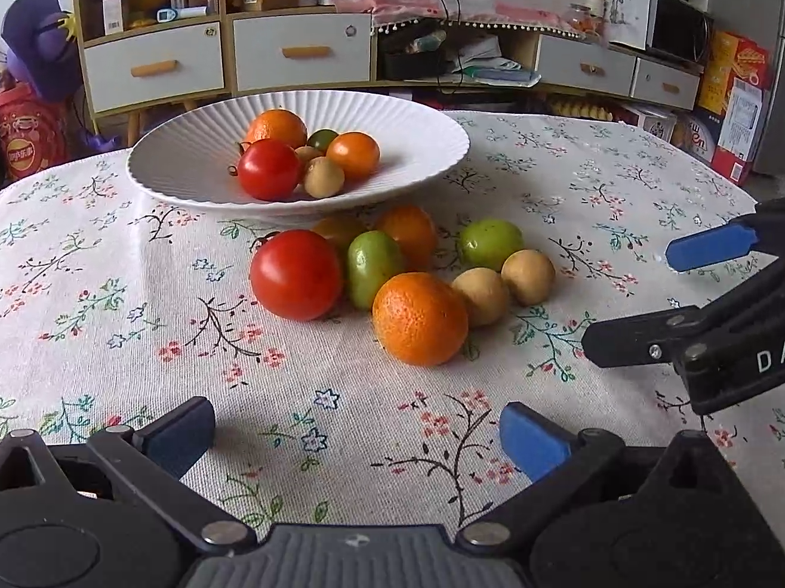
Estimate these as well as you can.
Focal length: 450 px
Q: What gripper opening do I need for the red tomato at (295, 271), in centimeters?
A: 3.6 centimeters
Q: How far apart, point to point, are the green fruit at (375, 257) and the white ribbed plate at (179, 163), in centimeters?
A: 15.2 centimeters
Q: Looking at this photo, what's the depth of the green fruit at (375, 257), in centimeters?
A: 17.5 centimeters
Q: Which one is more distant from the lens: the red tomato at (295, 271) or the white ribbed plate?
A: The white ribbed plate
